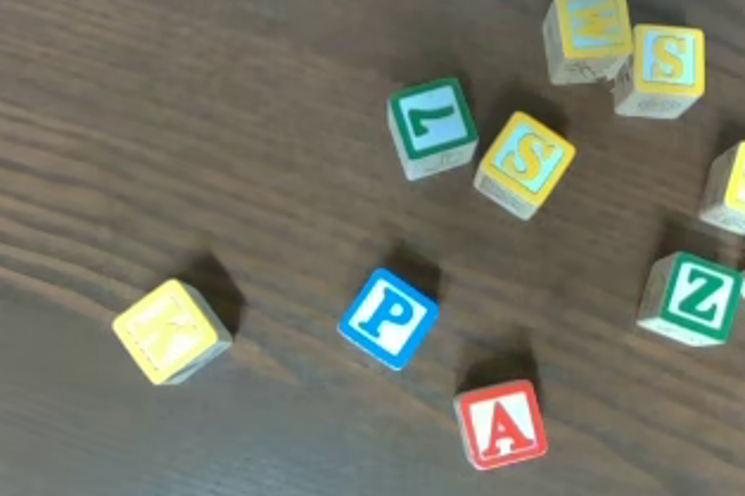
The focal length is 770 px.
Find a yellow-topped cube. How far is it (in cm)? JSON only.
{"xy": [589, 32], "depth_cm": 32.3}
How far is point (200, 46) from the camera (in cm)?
34.3
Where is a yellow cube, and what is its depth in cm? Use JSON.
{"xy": [525, 162], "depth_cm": 31.4}
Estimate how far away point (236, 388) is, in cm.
32.4
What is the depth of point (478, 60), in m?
0.351
